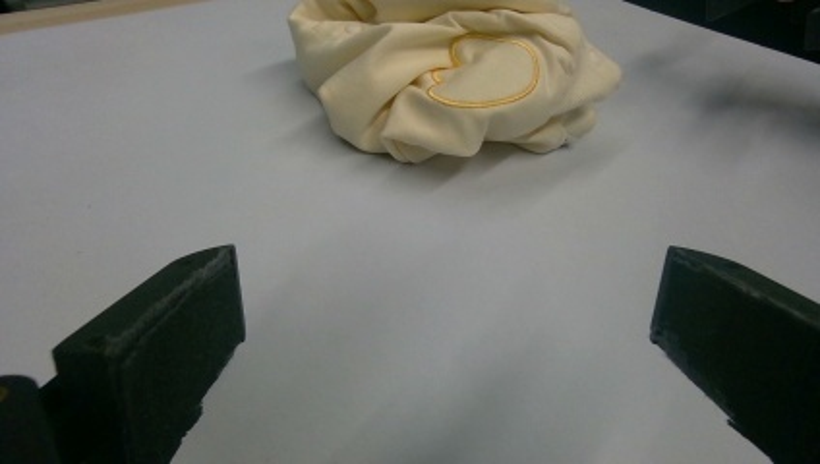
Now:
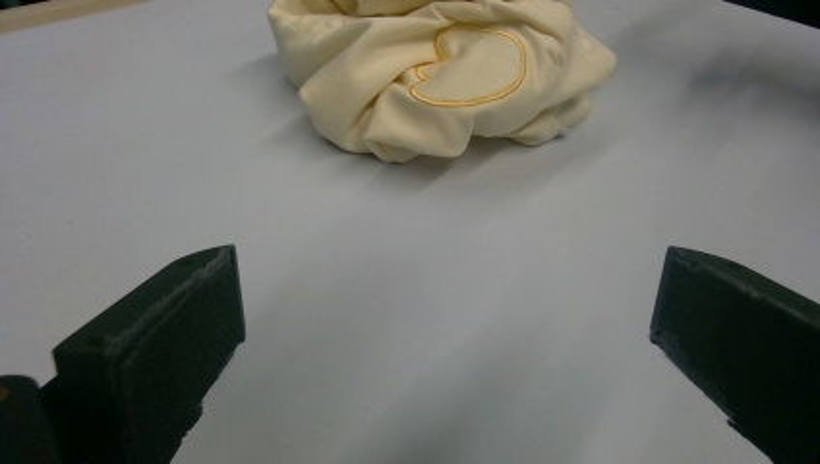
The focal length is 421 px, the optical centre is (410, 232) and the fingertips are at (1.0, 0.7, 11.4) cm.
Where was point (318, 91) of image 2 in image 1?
[337, 90]
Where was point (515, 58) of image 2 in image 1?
[528, 65]
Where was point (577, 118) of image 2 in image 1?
[583, 129]
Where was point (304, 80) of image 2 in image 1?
[322, 81]
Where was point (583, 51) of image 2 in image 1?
[590, 63]
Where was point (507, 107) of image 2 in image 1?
[521, 109]
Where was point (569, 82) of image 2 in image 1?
[578, 90]
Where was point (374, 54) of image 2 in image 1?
[393, 57]
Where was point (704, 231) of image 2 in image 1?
[707, 236]
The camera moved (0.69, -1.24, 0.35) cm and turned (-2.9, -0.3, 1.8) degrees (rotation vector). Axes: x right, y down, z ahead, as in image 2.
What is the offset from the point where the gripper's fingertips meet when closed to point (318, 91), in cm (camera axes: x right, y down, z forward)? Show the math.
In image 1: (337, 90)
Lens distortion: small
Without the rotation = (337, 90) rotated by (2.9, 0.3, -1.8) degrees = (333, 68)
Parallax in y = 68 - 91 = -23 px
Pixels from centre = 68 - 232 = -164 px
Depth = (focal length · move down - pixels from centre · move ahead) / parallax = (421 · (-1.24) - (-164) · 0.35) / (-23) = (-522.04 - (-57.4)) / (-23) = -464.64 / (-23) = 20.2 cm
Right of the camera = (x - centre x) · depth / focal length = (318 - 410) · 20.2 / 421 = -4.4 cm
Down from the camera = (y - centre y) · depth / focal length = (91 - 232) · 20.2 / 421 = -6.8 cm
From the fingertips = (right, down, depth) - fingertips = (-4.4, -6.8, 20.2) - (1.0, 0.7, 11.4) = (-5.4, -7.5, 8.8) cm
If I closed now, would that point be between the fingertips? no
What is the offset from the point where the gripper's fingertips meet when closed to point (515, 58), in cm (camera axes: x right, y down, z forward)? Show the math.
In image 1: (528, 65)
Lens distortion: small
Without the rotation = (528, 65) rotated by (2.9, 0.3, -1.8) degrees = (527, 36)
Parallax in y = 36 - 58 = -22 px
Pixels from centre = 36 - 232 = -196 px
Depth = (focal length · move down - pixels from centre · move ahead) / parallax = (421 · (-1.24) - (-196) · 0.35) / (-22) = (-522.04 - (-68.6)) / (-22) = -453.44 / (-22) = 20.6 cm
Right of the camera = (x - centre x) · depth / focal length = (515 - 410) · 20.6 / 421 = 5.1 cm
Down from the camera = (y - centre y) · depth / focal length = (58 - 232) · 20.6 / 421 = -8.5 cm
From the fingertips = (right, down, depth) - fingertips = (5.1, -8.5, 20.6) - (1.0, 0.7, 11.4) = (4.1, -9.2, 9.2) cm
If I closed now, would that point be between the fingertips? no
